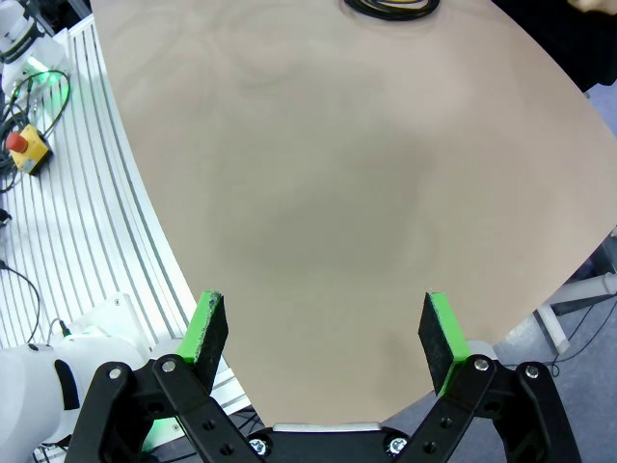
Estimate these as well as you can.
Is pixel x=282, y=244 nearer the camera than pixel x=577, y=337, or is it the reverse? pixel x=282, y=244
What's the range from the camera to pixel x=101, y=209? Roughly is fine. 54 centimeters
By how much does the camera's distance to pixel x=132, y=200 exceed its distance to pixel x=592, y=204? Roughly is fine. 20 centimeters
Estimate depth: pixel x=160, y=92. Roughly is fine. 41 centimeters
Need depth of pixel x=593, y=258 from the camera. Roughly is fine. 82 centimeters
